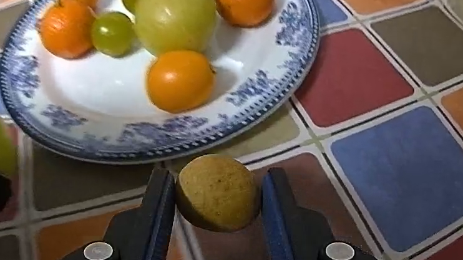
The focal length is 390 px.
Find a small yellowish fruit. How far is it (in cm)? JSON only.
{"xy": [217, 192], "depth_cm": 11.1}
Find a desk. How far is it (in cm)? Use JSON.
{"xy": [412, 164], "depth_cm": 17.3}
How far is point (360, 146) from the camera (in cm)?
18.5
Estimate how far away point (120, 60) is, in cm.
24.3
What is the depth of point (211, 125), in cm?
19.0
